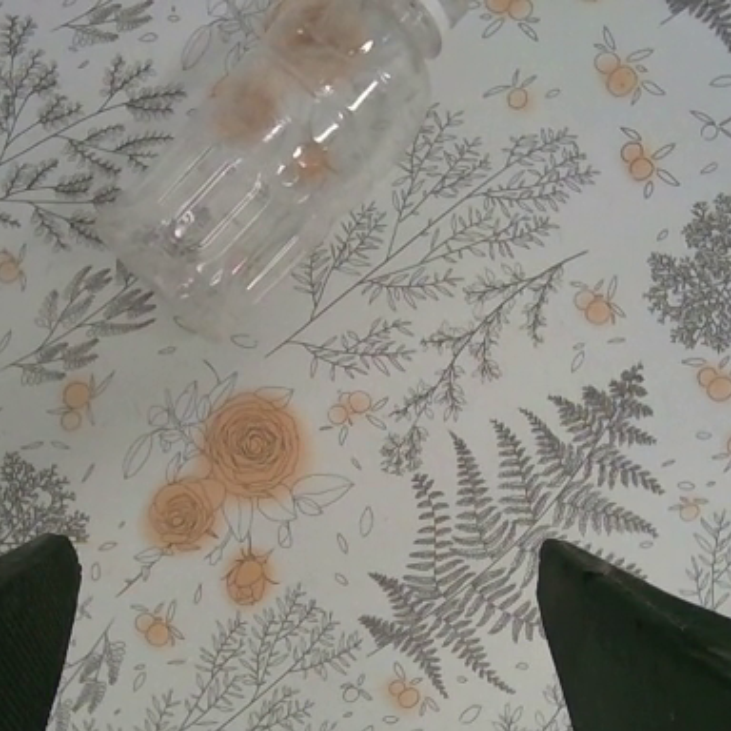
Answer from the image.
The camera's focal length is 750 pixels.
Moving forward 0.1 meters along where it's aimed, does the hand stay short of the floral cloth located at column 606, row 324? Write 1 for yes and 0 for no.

1

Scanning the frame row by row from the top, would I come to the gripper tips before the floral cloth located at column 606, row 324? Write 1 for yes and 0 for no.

0

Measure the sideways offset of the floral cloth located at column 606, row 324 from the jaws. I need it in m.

Right 0.125 meters

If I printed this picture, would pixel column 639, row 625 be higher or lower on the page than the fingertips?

Lower

